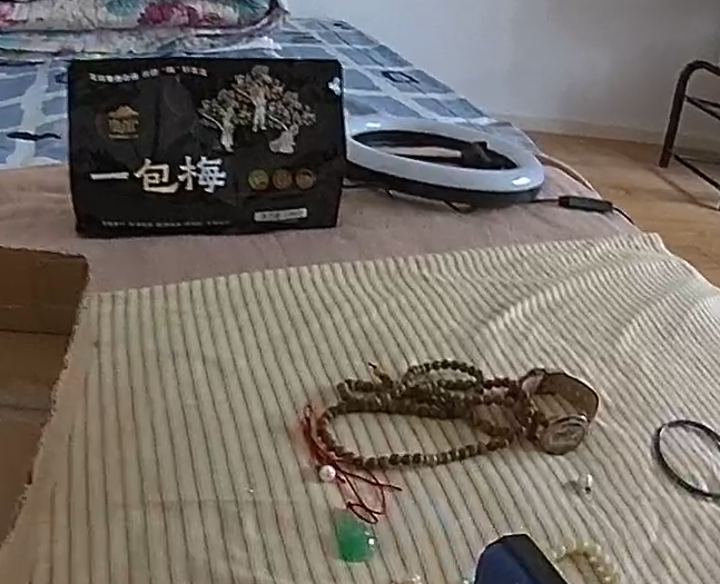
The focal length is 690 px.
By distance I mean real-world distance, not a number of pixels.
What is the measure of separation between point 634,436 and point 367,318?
207mm

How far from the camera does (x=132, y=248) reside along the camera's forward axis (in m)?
0.543

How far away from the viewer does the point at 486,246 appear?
0.630 metres

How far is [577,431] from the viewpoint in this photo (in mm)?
405

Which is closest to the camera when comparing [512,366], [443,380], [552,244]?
[443,380]

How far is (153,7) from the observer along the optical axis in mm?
1177

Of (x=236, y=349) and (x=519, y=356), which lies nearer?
(x=236, y=349)

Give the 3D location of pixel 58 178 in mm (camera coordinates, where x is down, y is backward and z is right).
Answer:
(-120, -643, -301)

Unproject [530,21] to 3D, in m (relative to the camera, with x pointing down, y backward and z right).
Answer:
(-0.817, -1.958, 0.557)

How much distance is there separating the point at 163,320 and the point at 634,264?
44.4 cm

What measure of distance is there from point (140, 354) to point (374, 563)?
0.207m

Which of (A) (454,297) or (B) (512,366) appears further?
(A) (454,297)

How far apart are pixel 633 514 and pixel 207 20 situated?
1.159 m

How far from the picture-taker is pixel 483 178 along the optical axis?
2.249 feet

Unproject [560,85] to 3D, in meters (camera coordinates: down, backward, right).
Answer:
(-0.664, -2.108, 0.676)

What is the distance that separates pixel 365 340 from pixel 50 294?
0.213m

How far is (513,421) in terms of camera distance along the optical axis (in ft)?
1.363

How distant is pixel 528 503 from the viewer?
1.200 feet

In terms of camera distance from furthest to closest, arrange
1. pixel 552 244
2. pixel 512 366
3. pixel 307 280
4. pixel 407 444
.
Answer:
pixel 552 244, pixel 307 280, pixel 512 366, pixel 407 444

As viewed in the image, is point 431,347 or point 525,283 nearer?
point 431,347

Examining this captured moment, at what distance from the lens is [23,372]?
15.11 inches

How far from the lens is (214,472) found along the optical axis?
1.143 feet

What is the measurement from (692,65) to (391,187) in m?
1.700
